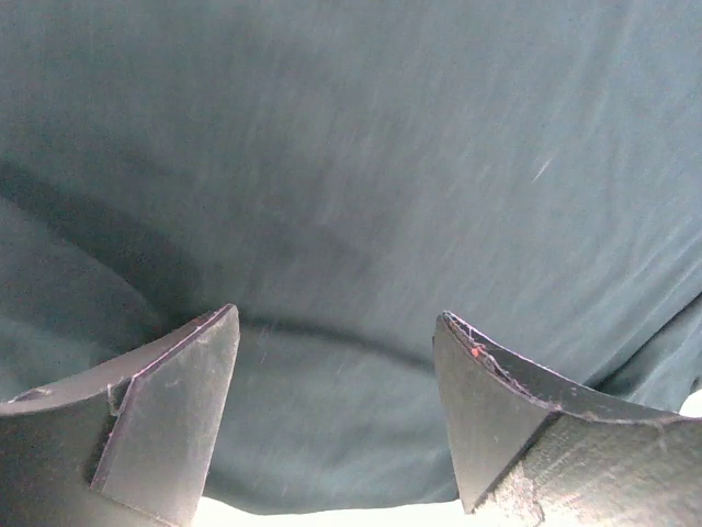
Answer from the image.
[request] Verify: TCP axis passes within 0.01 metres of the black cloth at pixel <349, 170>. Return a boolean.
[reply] false
